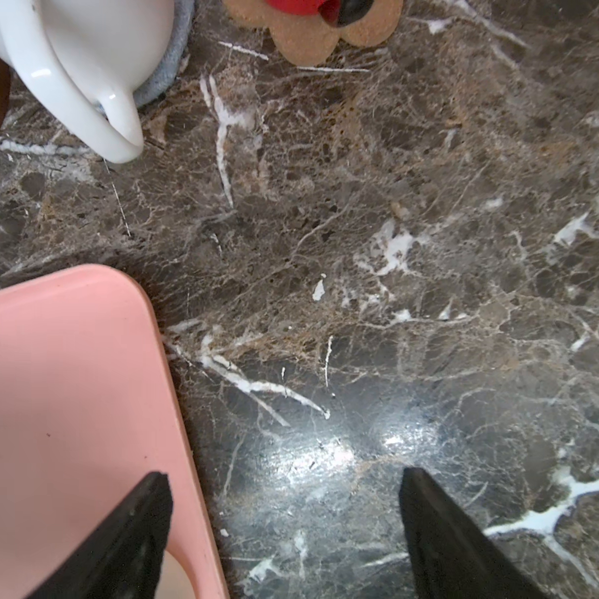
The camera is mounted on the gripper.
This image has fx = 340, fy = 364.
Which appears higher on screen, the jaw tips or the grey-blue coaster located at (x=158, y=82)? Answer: The grey-blue coaster located at (x=158, y=82)
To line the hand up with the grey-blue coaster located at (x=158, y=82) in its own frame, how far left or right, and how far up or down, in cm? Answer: Left 6.9 centimetres; up 10.3 centimetres
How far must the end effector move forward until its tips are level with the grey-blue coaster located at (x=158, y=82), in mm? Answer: 158 millimetres
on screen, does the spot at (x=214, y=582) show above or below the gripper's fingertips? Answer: Below
